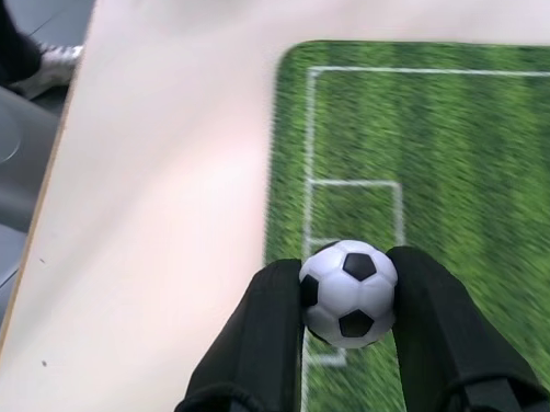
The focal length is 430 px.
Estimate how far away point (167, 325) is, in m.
0.135
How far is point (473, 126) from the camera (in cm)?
15.7
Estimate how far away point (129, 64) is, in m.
0.172
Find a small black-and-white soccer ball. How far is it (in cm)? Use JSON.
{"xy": [351, 293], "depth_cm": 8.4}
